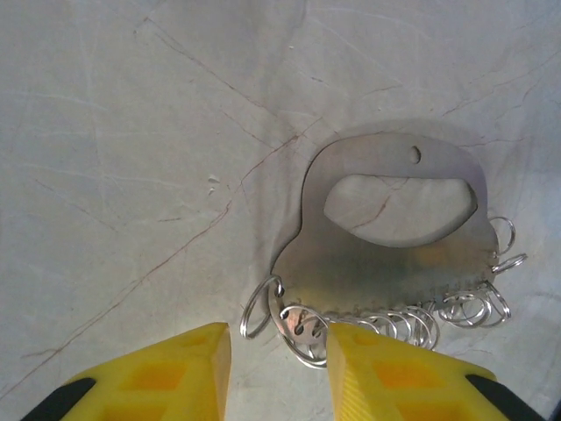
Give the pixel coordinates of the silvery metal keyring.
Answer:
(368, 267)

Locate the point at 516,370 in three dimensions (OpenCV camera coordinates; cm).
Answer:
(16.7, 11.0, 23.6)

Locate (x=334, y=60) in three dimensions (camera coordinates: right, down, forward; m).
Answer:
(0.022, -0.057, 0.130)

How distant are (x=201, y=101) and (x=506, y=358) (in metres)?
0.251

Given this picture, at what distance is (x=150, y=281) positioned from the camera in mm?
101

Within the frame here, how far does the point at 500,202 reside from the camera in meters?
0.205

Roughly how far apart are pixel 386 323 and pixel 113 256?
4.59 inches

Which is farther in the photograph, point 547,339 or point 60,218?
point 547,339

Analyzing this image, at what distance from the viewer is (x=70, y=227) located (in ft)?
0.292

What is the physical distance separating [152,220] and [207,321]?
3.8 centimetres

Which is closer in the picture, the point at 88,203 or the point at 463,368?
the point at 463,368

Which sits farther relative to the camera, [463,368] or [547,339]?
[547,339]

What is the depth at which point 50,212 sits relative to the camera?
0.087 metres

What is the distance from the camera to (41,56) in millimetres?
83

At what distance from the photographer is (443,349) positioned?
18.6 centimetres

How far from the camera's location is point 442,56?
0.164 meters

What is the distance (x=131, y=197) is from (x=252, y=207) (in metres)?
0.039

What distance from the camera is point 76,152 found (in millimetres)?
88
